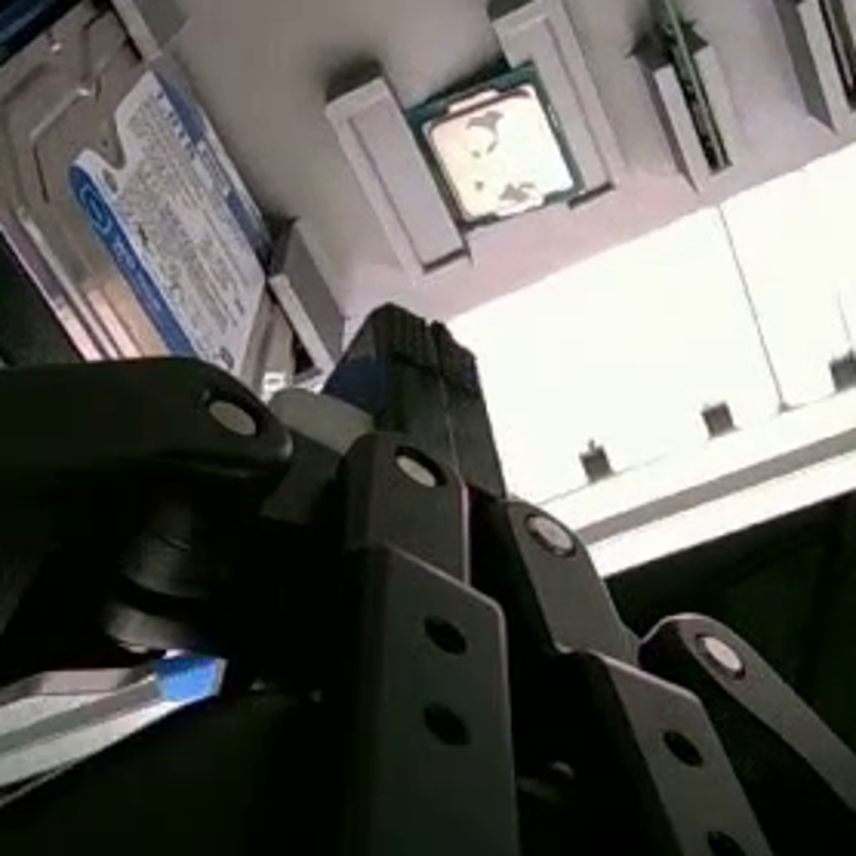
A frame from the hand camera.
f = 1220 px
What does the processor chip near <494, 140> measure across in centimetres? 3.2
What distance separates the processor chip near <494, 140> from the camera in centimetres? 32.1
